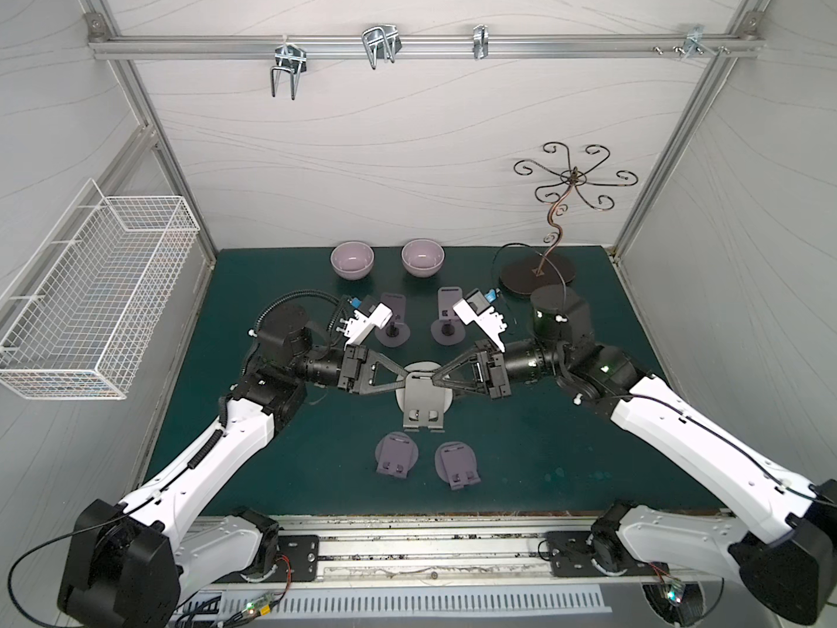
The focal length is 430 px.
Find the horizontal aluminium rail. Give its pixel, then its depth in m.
(99, 46), 0.782 m
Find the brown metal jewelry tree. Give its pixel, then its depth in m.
(543, 271), 1.166 m
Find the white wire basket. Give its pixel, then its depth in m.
(83, 312), 0.704 m
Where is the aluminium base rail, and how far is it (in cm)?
(359, 553), 76.5 cm
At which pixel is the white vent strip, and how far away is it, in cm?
(288, 601), 71.3 cm
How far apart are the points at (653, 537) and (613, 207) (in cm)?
58.4
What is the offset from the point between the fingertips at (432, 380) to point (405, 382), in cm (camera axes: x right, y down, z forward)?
-3.9, 0.3, -0.4
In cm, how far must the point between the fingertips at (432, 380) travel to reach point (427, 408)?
4.3
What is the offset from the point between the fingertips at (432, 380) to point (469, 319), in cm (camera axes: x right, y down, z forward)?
4.9, -9.0, -2.2
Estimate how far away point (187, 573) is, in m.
0.47
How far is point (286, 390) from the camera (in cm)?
59.0
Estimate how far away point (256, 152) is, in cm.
102.2
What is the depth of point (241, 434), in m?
0.52
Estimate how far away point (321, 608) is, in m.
0.71
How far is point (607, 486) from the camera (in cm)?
83.3
